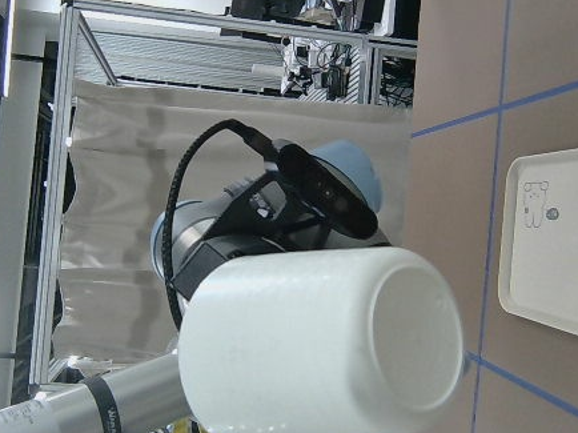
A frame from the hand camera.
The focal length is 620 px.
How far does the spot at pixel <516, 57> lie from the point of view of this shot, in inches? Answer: Around 37.6 inches
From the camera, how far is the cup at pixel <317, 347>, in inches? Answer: Around 8.8 inches
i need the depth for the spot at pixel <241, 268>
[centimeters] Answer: Around 27.5 centimeters
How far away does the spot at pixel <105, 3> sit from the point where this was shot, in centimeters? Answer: Around 188.0 centimeters
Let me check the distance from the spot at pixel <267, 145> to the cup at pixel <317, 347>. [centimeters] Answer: Around 18.9 centimeters
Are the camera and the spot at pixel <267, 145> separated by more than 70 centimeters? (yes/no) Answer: No
